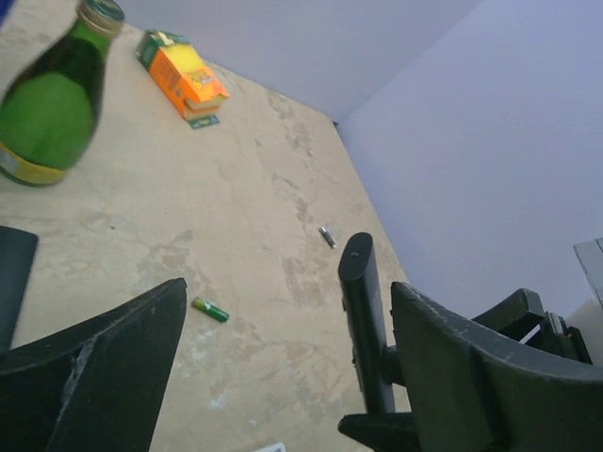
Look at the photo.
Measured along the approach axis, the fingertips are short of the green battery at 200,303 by 12.5 cm.
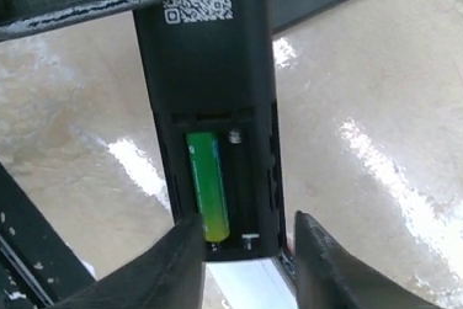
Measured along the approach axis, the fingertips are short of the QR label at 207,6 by 3.6 cm.
